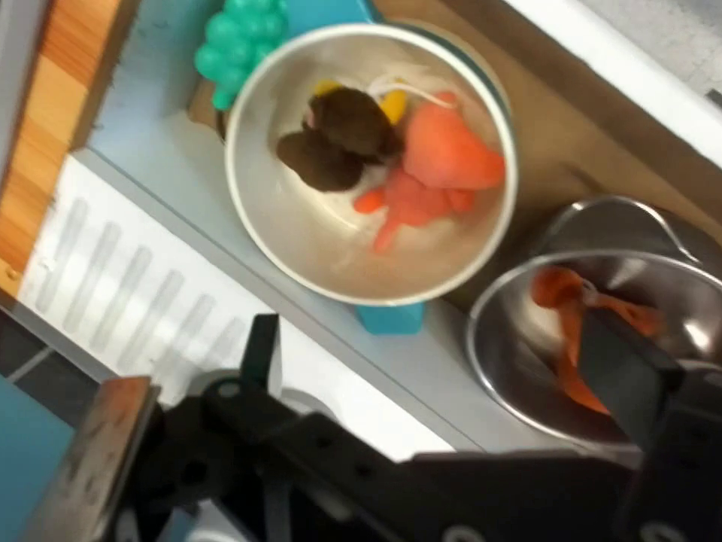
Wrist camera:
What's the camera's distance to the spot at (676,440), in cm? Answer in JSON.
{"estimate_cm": 9.2}

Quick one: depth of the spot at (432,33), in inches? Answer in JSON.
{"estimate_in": 8.9}

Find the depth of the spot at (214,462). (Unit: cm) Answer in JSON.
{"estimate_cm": 11.3}

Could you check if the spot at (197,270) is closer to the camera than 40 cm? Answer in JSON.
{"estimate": true}

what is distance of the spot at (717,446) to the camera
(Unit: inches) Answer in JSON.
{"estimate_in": 3.6}

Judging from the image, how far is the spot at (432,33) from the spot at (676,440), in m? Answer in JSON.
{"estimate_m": 0.184}

